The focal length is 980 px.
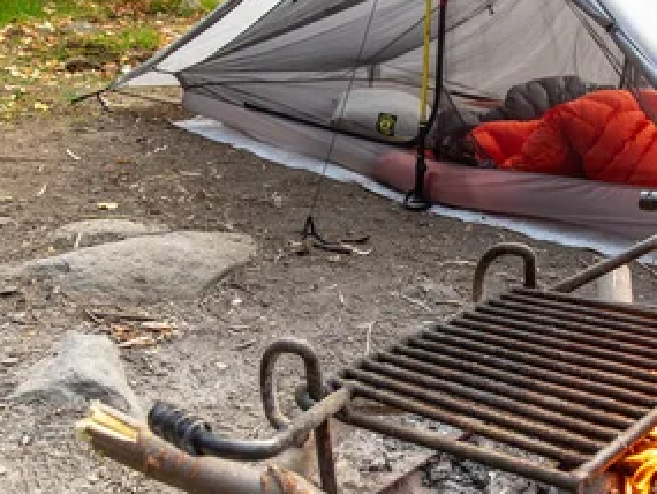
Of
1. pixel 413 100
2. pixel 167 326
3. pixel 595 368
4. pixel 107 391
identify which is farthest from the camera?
pixel 413 100

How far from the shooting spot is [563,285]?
2.18 metres

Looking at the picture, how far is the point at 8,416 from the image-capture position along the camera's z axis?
101 inches

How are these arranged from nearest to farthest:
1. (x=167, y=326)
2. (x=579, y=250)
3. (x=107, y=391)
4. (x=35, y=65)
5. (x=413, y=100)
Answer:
(x=107, y=391) → (x=167, y=326) → (x=579, y=250) → (x=413, y=100) → (x=35, y=65)

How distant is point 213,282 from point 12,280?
2.11 ft

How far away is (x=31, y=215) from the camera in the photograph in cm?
401

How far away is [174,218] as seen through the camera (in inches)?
161

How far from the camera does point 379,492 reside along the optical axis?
2035 mm

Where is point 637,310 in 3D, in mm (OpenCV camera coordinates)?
(650, 133, 2042)

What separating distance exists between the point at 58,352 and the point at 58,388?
17 centimetres

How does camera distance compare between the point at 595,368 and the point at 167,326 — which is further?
the point at 167,326

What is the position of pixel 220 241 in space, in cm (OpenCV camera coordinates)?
(-40, -2, 368)

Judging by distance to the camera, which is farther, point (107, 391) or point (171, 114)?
point (171, 114)

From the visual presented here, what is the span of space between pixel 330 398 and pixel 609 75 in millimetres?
3885

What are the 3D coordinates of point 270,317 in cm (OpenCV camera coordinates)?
(-18, 22, 318)

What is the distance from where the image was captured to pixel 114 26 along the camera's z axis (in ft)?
23.9

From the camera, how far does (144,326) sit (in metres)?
3.05

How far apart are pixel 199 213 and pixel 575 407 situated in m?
2.76

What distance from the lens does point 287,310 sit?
3241 mm

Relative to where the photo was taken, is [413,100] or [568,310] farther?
[413,100]

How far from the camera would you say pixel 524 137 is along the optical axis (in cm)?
419

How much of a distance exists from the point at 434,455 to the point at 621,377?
64 centimetres

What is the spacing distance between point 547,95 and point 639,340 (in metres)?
2.93
